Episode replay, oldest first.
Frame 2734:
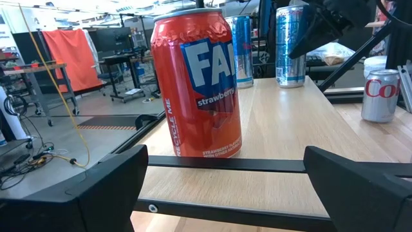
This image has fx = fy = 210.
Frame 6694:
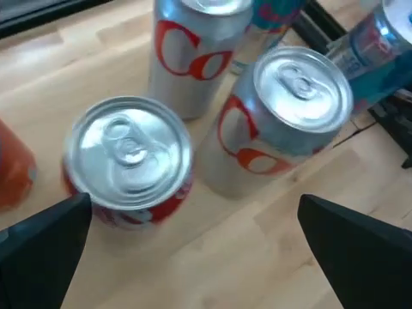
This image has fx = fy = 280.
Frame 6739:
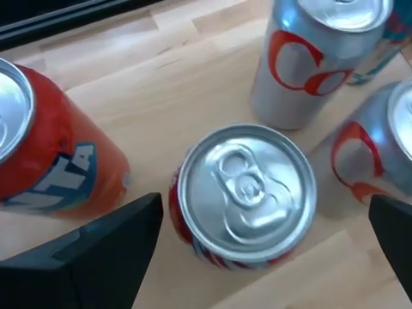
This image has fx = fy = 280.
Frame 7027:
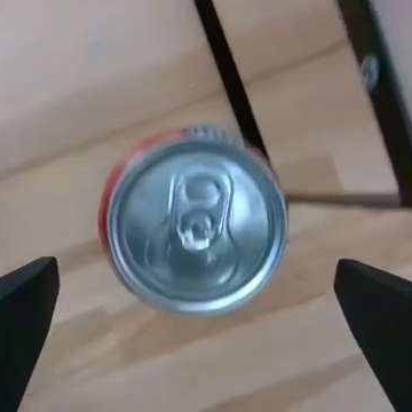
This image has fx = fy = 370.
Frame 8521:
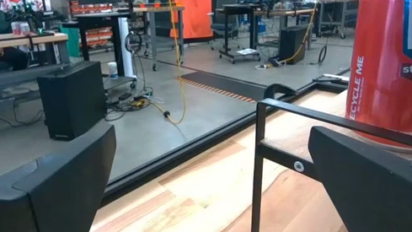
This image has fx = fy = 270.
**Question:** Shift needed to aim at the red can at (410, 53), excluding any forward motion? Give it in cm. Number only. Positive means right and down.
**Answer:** [+12.1, -2.1]

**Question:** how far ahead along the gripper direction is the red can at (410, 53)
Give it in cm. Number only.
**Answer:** 6.1

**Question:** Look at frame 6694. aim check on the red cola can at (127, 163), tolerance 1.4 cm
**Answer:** No.

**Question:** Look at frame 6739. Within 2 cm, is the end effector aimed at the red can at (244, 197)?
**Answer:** Yes.

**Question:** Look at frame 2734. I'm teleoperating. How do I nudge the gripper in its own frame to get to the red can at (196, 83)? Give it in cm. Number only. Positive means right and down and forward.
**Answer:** [-1.9, -2.6, +5.5]

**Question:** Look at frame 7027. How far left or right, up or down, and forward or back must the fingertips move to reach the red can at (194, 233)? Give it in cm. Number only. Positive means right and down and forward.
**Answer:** [-0.1, -1.1, +0.5]

